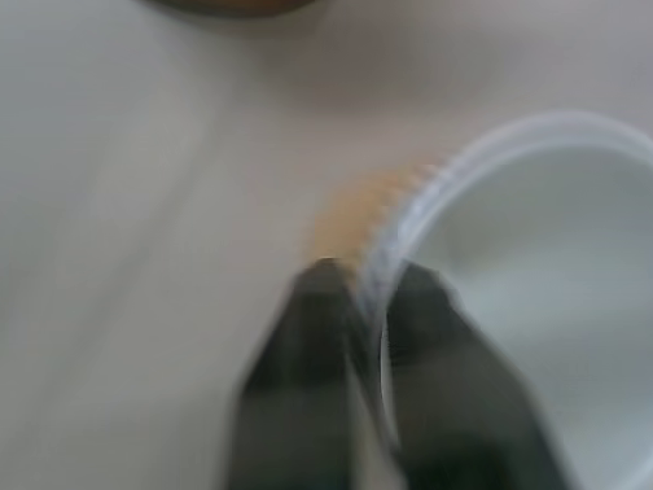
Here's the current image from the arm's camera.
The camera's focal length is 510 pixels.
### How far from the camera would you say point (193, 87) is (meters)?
I'd estimate 0.145 meters.

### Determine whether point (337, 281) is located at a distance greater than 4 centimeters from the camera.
yes

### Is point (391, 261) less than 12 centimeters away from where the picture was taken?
yes

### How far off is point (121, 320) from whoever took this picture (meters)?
About 0.148 meters.

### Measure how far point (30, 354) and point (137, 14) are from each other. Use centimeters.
My estimate is 10.1 centimeters.

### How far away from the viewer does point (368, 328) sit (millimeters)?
It's about 79 millimeters away.

